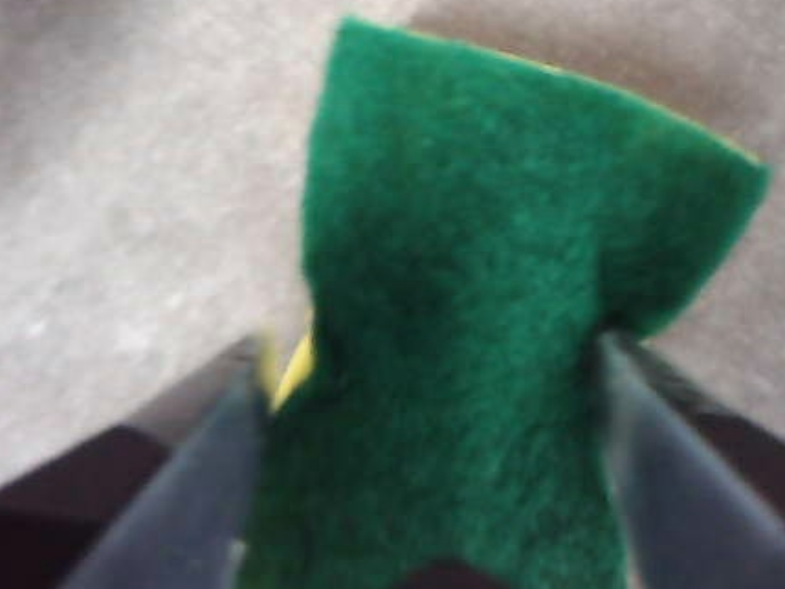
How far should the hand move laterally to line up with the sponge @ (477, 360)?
6 mm to the right.
